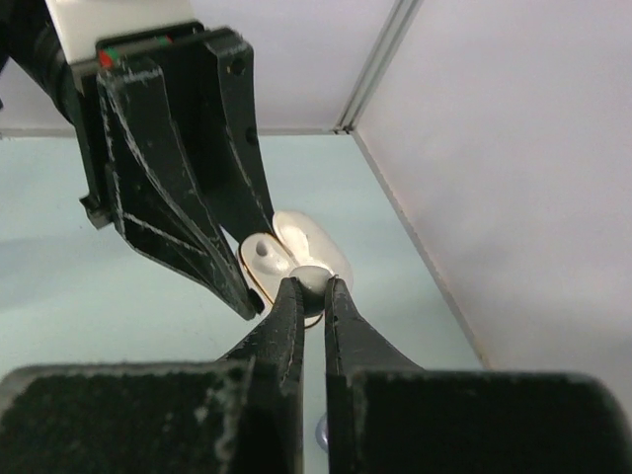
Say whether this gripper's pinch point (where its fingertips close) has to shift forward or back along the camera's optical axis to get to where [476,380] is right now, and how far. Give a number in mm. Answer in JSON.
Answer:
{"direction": "back", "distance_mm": 116}

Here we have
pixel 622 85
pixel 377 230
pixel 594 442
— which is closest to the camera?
pixel 594 442

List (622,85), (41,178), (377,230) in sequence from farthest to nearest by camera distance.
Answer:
1. (377,230)
2. (41,178)
3. (622,85)

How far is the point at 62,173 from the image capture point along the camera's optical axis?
0.612 metres

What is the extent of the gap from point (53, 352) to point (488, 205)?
0.621 meters

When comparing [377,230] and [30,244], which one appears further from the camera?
[377,230]

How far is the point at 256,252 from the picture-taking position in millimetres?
202

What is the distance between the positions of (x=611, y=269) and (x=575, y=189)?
0.109m

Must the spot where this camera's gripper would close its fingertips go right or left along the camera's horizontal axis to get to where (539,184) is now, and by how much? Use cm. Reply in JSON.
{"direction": "right", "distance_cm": 30.9}

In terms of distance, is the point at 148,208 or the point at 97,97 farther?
the point at 148,208

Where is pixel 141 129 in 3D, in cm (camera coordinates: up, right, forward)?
(4.2, -6.8, 16.6)

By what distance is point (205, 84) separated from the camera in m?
0.192

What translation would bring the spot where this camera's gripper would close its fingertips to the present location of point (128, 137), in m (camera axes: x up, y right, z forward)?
(0.056, -0.073, 0.015)

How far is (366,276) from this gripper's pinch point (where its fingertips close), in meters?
0.554

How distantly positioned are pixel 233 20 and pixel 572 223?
0.580 meters

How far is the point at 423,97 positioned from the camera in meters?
0.756

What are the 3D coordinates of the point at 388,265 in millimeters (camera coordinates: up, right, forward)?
(-48, 124, 725)

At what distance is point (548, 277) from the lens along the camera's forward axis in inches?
23.12

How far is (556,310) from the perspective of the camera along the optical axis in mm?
583

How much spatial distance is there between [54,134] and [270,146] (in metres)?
0.353

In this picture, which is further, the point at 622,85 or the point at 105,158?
the point at 622,85

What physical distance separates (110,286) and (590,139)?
0.629 metres

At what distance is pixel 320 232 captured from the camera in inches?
7.92

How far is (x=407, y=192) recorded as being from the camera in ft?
2.686

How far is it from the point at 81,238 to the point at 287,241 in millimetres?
470

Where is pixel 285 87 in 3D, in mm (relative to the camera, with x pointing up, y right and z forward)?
(288, -58, 820)

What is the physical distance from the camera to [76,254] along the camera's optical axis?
0.549 metres
